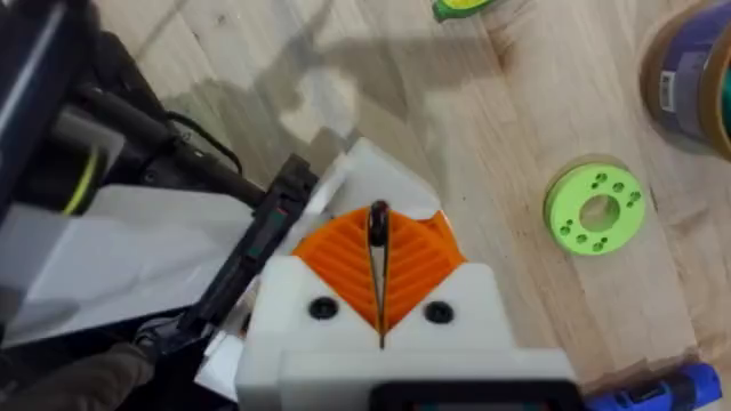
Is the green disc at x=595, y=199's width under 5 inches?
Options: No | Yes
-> Yes
